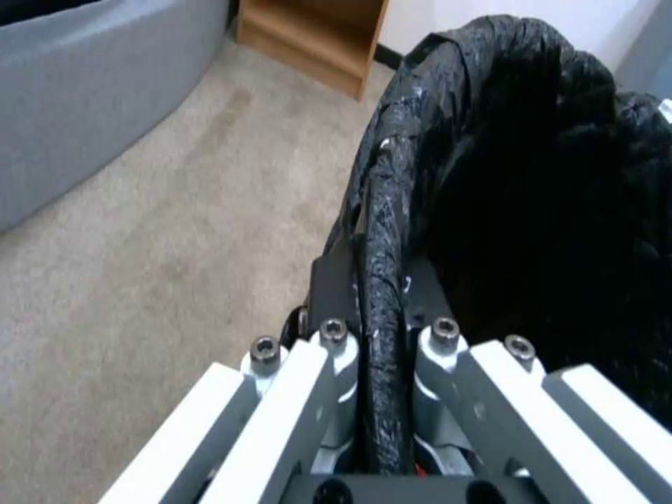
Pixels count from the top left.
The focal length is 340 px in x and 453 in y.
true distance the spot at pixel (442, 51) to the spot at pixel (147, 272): 50.7 centimeters
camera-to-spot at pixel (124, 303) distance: 47.4 centimeters
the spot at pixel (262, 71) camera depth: 96.4 centimeters
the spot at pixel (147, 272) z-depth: 51.2 centimeters
